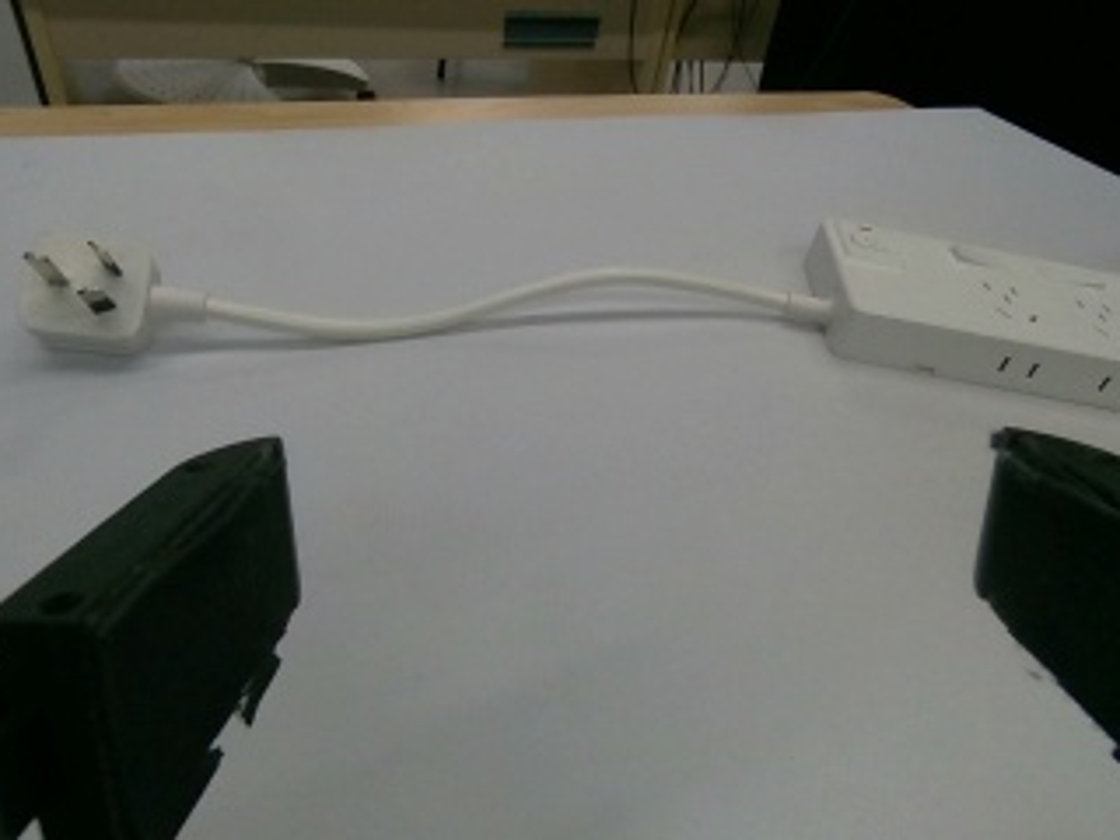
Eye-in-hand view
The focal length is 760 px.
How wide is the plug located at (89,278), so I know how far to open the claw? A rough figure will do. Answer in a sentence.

The real-world width of the plug located at (89,278) is close to 0.04 m.

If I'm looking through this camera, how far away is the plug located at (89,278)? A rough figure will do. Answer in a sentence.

The range from the camera to the plug located at (89,278) is 0.24 m.

